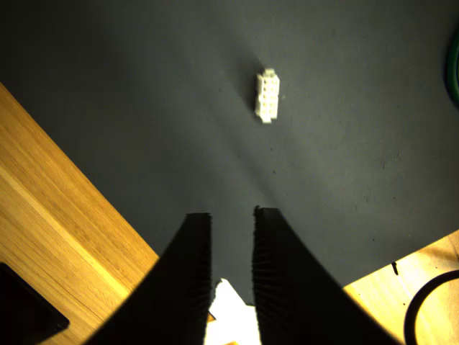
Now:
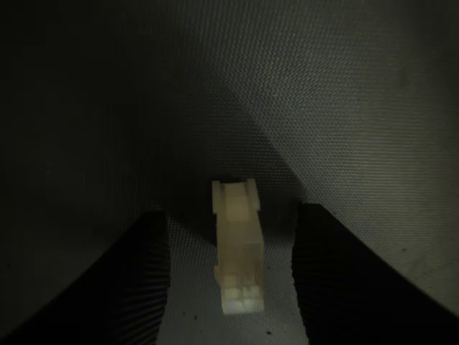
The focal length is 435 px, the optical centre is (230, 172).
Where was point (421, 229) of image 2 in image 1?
[357, 118]
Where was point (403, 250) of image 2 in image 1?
[348, 132]
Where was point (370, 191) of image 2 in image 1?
[328, 93]
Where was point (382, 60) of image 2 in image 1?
[330, 20]
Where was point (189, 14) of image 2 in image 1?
out of view
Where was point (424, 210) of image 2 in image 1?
[357, 106]
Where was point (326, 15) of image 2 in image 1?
out of view
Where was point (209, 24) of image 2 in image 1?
out of view
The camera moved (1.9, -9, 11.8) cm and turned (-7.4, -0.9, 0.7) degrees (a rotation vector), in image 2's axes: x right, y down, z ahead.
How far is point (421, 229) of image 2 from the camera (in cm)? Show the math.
In image 1: (357, 118)
Lens distortion: small
With the camera's turn undone = (357, 118) rotated by (7.4, 0.9, -0.7) degrees = (367, 58)
Shift in y = 58 - 229 = -171 px
Pixels from centre = 58 - 172 = -114 px
Depth = (focal length · move down - pixels from centre · move ahead) / shift = (435 · (-9) - (-114) · 11.8) / (-171) = (-3915 - (-1345.2)) / (-171) = -2569.8 / (-171) = 15.0 cm
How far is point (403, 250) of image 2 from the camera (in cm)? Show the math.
In image 1: (348, 132)
Lens distortion: small
With the camera's turn undone = (348, 132) rotated by (7.4, 0.9, -0.7) degrees = (357, 72)
Shift in y = 72 - 250 = -178 px
Pixels from centre = 72 - 172 = -100 px
Depth = (focal length · move down - pixels from centre · move ahead) / shift = (435 · (-9) - (-100) · 11.8) / (-178) = (-3915 - (-1180)) / (-178) = -2735 / (-178) = 15.4 cm
